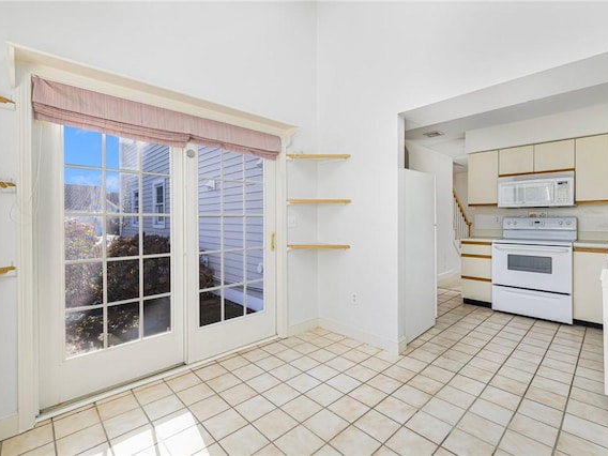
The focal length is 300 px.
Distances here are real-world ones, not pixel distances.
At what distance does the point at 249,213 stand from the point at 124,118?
1284 mm

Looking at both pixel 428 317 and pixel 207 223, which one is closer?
pixel 207 223

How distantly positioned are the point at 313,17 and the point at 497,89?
7.38 ft

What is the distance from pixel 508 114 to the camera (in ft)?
12.2

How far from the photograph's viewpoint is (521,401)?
203 centimetres

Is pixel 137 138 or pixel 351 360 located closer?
pixel 137 138

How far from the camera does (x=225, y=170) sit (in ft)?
9.29

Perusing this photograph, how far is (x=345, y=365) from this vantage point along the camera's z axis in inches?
103

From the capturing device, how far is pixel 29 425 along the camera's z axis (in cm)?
185

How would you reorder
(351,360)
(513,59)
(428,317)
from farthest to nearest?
1. (428,317)
2. (351,360)
3. (513,59)

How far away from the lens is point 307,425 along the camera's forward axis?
6.08 ft

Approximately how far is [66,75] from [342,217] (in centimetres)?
247

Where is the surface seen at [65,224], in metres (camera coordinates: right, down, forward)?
(-1.59, -0.03, 2.07)

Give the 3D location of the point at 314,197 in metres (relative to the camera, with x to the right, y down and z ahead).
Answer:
(0.12, -0.35, 3.48)

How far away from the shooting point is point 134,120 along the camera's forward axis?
222 centimetres

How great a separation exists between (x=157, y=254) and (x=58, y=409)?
3.77ft

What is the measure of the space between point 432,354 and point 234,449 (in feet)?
6.33

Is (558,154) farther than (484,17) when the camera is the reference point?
Yes

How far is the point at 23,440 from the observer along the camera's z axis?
1.77m

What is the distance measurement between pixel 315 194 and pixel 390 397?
2.15 meters

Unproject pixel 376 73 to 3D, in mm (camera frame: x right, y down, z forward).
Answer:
(710, -1513, 2951)

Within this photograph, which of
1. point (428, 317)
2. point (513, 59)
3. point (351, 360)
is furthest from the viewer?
point (428, 317)

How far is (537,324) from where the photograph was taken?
352 cm
